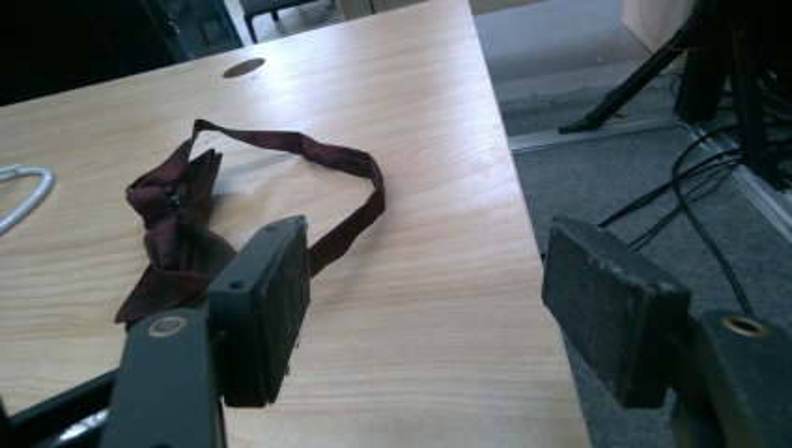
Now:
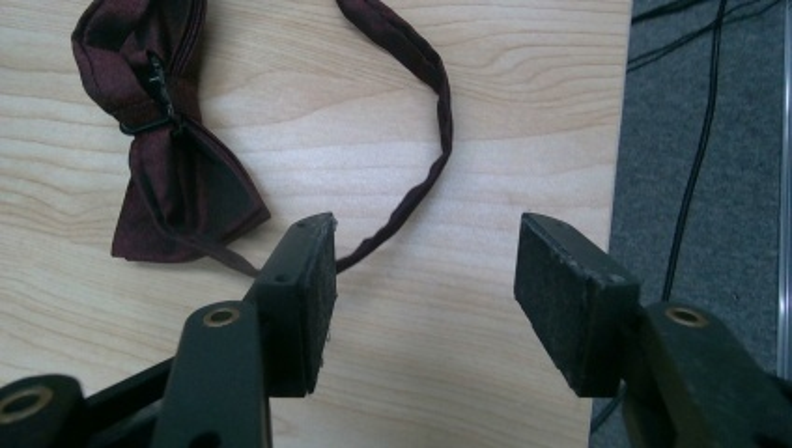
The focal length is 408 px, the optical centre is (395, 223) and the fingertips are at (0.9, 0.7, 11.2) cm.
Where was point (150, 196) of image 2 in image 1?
[154, 255]
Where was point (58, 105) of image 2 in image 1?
[108, 256]
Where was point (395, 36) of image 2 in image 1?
[340, 158]
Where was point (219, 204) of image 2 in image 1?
[208, 266]
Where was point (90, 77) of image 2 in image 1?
[132, 194]
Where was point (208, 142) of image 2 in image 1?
[204, 232]
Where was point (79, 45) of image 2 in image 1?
[131, 187]
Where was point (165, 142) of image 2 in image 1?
[172, 224]
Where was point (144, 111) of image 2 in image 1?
[163, 208]
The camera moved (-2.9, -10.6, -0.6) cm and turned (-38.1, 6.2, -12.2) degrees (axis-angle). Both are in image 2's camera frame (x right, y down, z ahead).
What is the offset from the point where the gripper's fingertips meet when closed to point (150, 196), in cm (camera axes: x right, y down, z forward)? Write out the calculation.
Match in image 1: (154, 255)
Lens distortion: small
With the camera's turn undone = (154, 255) rotated by (38.1, -6.2, 12.2) degrees = (46, -144)
Shift in y = -144 - 196 = -340 px
Pixels from centre = -144 - 223 = -367 px
Depth = (focal length * move down - pixels from centre * move ahead) / shift = (408 * (-10.6) - (-367) * (-0.6)) / (-340) = (-4324.8 - 220.2) / (-340) = -4545 / (-340) = 13.4 cm
Right of the camera = (x - centre x) * depth / focal length = (150 - 395) * 13.4 / 408 = -8.0 cm
Down from the camera = (y - centre y) * depth / focal length = (196 - 223) * 13.4 / 408 = -0.9 cm
From the fingertips = (right, down, depth) - fingertips = (-8.0, -0.9, 13.4) - (0.9, 0.7, 11.2) = (-8.9, -1.6, 2.2) cm
Between the fingers? no
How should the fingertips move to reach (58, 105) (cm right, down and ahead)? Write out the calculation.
Match in image 1: (108, 256)
Lens distortion: small
With the camera's turn undone = (108, 256) rotated by (38.1, -6.2, 12.2) degrees = (-25, -162)
Shift in y = -162 - 105 = -267 px
Pixels from centre = -162 - 223 = -385 px
Depth = (focal length * move down - pixels from centre * move ahead) / shift = (408 * (-10.6) - (-385) * (-0.6)) / (-267) = (-4324.8 - 231) / (-267) = -4555.8 / (-267) = 17.1 cm
Right of the camera ≈ -14.3 cm
Down from the camera ≈ -5.0 cm
From the fingertips = (right, down, depth) - fingertips = (-14.3, -5.0, 17.1) - (0.9, 0.7, 11.2) = (-15.2, -5.7, 5.9) cm
Between the fingers? no
